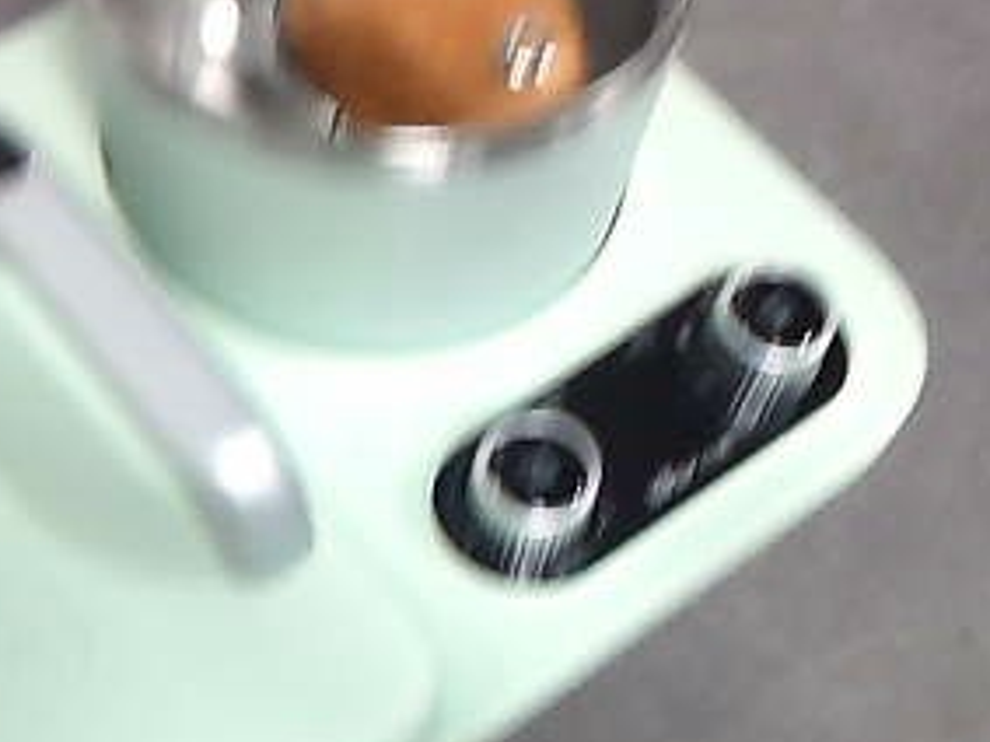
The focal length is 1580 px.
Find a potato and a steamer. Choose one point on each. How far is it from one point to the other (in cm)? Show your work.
Potato: pixel (425, 22), depth ≈ 38.4 cm
Steamer: pixel (355, 250), depth ≈ 39.0 cm
Gap in the image plane ≈ 5.6 cm
Depth gap = 39.0 − 38.4 = 0.6 cm
Total distance = √(gap in the image plane² + depth gap²) = √(5.6² + 0.6²) = 5.6 cm
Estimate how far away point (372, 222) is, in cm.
38.1
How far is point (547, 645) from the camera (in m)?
0.407
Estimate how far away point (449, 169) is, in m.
0.367
